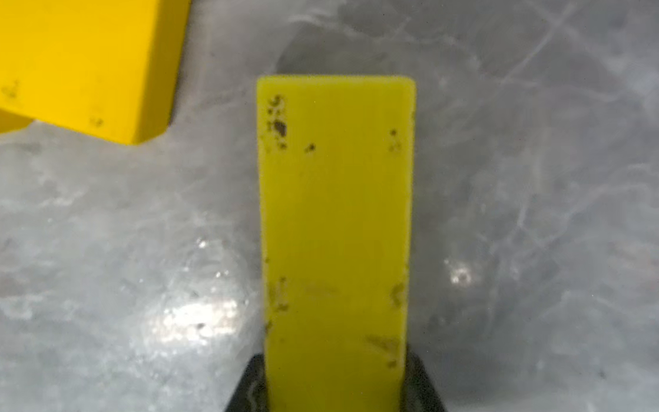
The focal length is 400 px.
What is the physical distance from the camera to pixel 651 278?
9.7cm

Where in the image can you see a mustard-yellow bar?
[335,235]

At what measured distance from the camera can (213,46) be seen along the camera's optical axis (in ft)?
0.267

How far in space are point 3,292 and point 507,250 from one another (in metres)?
0.123

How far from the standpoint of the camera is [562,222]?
9.3 cm

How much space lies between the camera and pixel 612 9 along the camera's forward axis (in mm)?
80

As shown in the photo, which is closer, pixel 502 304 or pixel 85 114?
pixel 85 114

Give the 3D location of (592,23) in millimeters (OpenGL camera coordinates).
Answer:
(55, 36, -80)

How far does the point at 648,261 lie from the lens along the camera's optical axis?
96 mm

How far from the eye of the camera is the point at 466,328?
0.102 m

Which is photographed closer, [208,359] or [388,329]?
[388,329]

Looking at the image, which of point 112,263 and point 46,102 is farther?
point 112,263

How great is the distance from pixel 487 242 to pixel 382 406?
41 mm

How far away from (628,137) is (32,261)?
5.55 inches

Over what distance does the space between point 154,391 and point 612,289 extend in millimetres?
115

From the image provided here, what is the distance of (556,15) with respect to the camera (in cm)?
8.0

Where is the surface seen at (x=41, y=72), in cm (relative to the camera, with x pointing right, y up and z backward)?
(-5.4, 2.4, -7.1)

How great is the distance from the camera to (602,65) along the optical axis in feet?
0.272
